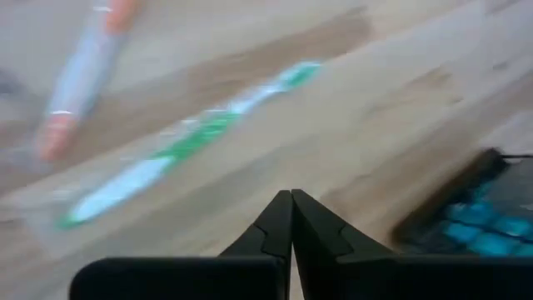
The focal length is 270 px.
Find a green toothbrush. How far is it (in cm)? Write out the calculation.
Location: (139, 176)
Edges: (62, 227), (309, 61)
Size in the image = √((309 − 62)² + (227 − 61)²) = 298 px
True size ≈ 18.9 cm
Depth = focal length × true size ÷ size in the image = 270 × 18.9 ÷ 298 = 17.1 cm
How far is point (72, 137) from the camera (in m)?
0.15
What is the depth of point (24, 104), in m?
0.14
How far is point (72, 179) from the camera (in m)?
0.15
